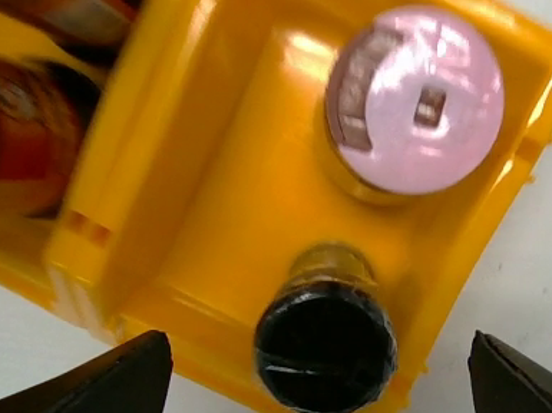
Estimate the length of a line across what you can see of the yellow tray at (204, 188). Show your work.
Physical span ≈ 13.0 cm
Edge pixels: (116, 70), (474, 265)
Span in pixels = √((474 − 116)² + (265 − 70)²) = 408 px
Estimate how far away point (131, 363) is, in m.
0.12
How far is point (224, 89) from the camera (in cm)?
21.7
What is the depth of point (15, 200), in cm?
18.4
